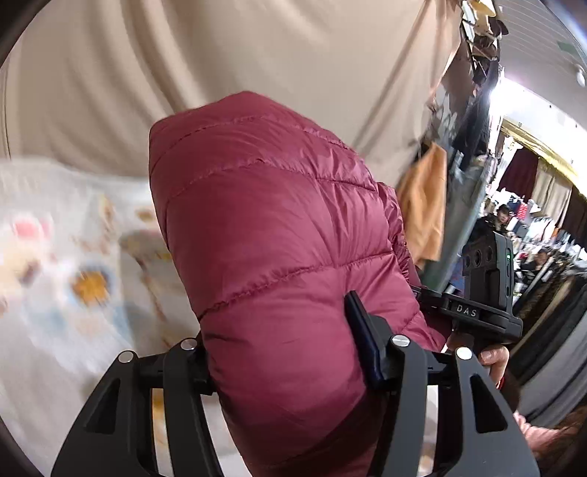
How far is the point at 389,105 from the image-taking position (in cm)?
61.2

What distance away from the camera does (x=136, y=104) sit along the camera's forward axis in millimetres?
285

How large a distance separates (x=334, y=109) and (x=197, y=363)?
622mm

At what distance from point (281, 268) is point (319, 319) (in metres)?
0.026

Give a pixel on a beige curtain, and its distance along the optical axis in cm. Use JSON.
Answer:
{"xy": [257, 54], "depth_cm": 33.0}

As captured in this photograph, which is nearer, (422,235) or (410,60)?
(410,60)

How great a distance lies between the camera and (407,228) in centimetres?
80.7

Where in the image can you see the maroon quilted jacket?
[264, 236]

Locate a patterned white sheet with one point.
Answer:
[72,258]

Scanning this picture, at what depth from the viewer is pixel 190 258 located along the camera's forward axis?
9.0 centimetres

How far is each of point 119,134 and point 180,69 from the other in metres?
0.167

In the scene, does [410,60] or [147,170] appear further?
[410,60]

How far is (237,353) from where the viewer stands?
0.075 m

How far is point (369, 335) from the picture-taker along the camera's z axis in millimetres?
90

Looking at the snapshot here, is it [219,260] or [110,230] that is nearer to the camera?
[219,260]

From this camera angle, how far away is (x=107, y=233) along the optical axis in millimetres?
312

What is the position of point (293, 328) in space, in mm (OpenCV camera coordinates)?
(0, 33, 81)

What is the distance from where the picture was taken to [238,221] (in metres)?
0.092

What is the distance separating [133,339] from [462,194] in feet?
3.929

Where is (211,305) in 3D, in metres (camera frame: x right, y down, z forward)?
(-0.032, 0.026, 0.082)
